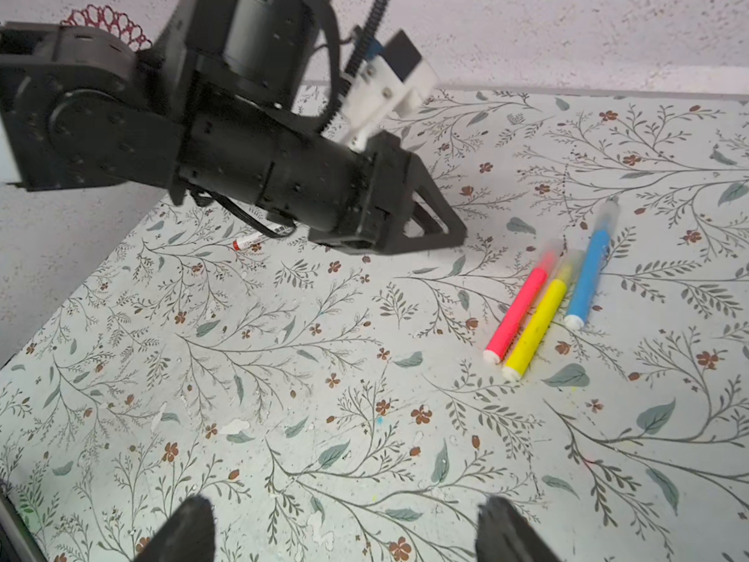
With the gripper as reference, the yellow pen at (570, 264) sits to the right.
The along-axis distance from the fingertips to the pink pen at (536, 280) works out to twenty-nine centimetres.
The blue pen at (604, 224) is located forty-one centimetres from the end effector's fingertips.
Projected onto the approach axis, the distance from the fingertips to the yellow pen at (570, 264) comes to thirty centimetres.
